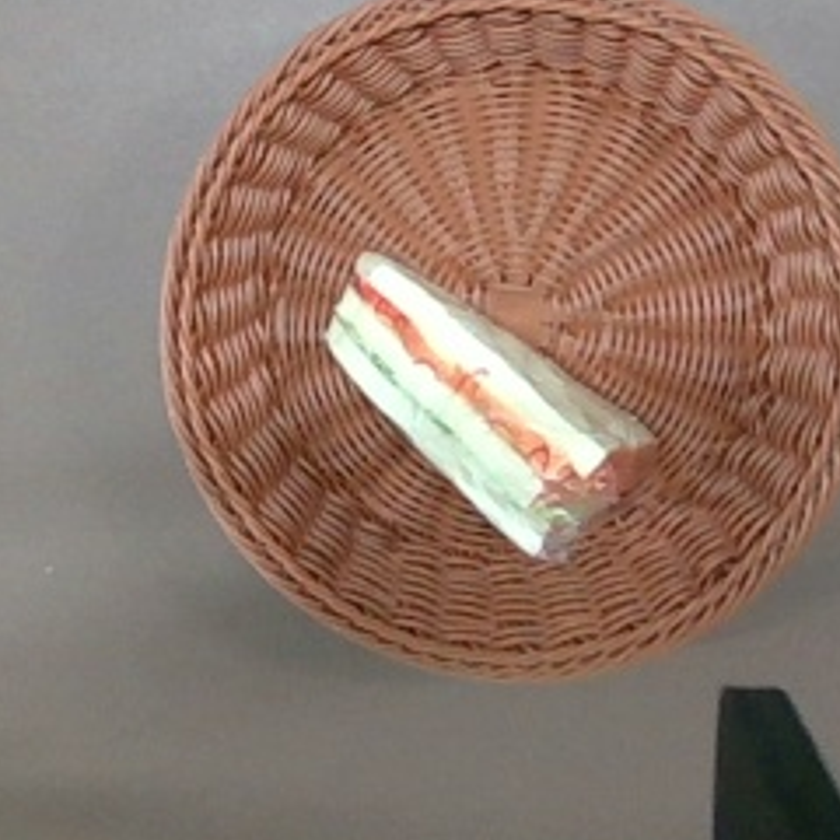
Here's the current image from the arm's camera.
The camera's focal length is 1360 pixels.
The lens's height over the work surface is 60.2 cm.
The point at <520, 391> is 9.2 cm above the work surface.
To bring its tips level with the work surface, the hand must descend 44.5 cm.
